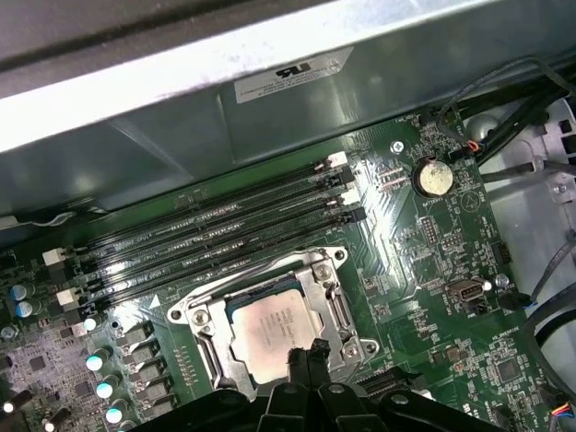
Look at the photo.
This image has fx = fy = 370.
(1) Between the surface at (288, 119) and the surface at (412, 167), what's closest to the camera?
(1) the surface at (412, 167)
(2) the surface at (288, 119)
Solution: (2) the surface at (288, 119)
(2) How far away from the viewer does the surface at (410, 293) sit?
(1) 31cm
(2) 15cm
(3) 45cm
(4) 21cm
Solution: (4) 21cm
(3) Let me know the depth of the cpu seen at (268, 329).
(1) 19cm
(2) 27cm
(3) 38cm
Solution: (1) 19cm
